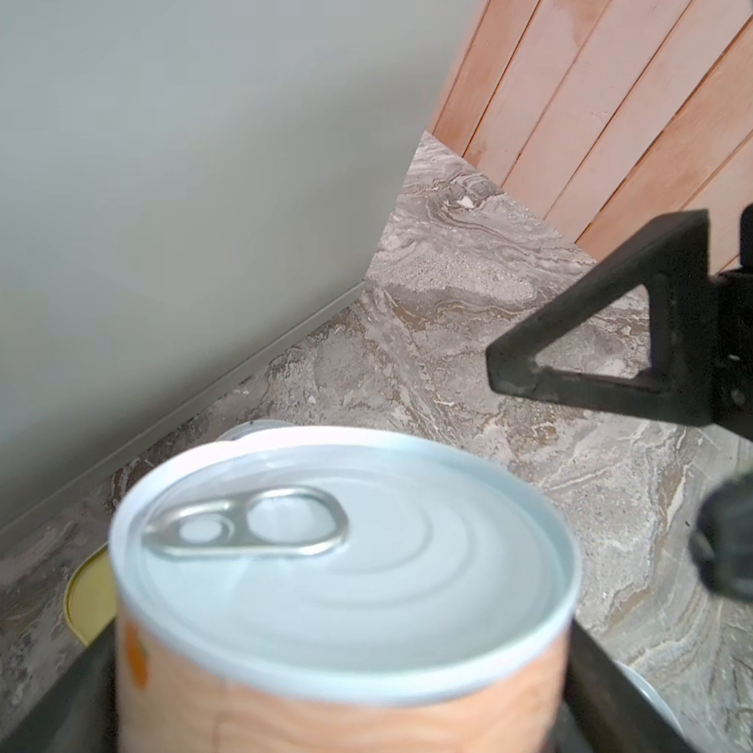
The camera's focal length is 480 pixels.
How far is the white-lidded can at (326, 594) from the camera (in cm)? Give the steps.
True size ≈ 6.3 cm
Opposite edges: (119, 594), (577, 594)
Size in the image = 577 - 119 = 458 px
Depth = focal length · true size / size in the image = 480 · 6.3 / 458 = 6.6 cm
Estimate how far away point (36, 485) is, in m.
0.231
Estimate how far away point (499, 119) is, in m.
0.620
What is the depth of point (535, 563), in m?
0.076
